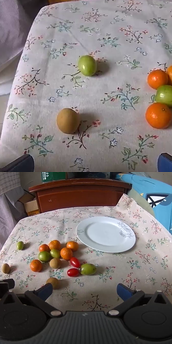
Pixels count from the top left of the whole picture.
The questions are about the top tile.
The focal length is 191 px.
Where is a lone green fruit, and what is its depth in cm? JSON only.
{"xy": [87, 65], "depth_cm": 27.0}
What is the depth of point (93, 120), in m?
0.242
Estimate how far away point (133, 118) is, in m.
0.241
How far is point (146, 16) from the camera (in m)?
0.376
